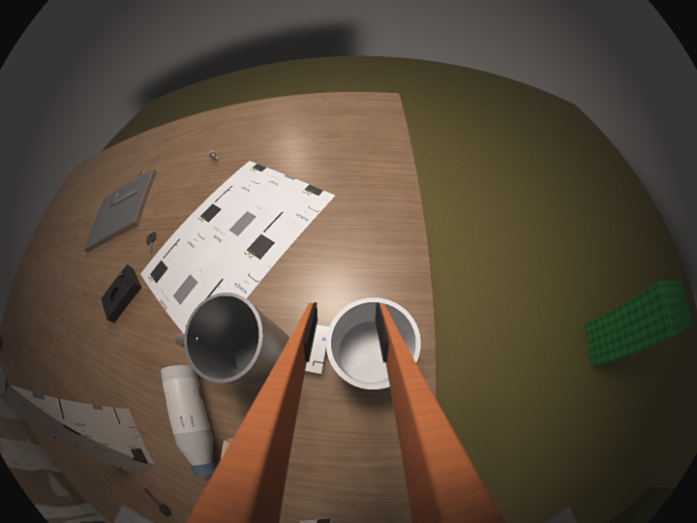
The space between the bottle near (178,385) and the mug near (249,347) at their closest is 0.9 inches.
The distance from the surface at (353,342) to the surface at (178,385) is 8.1 inches.
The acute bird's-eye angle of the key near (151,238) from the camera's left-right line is 64 degrees.
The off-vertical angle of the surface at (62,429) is 24 degrees.
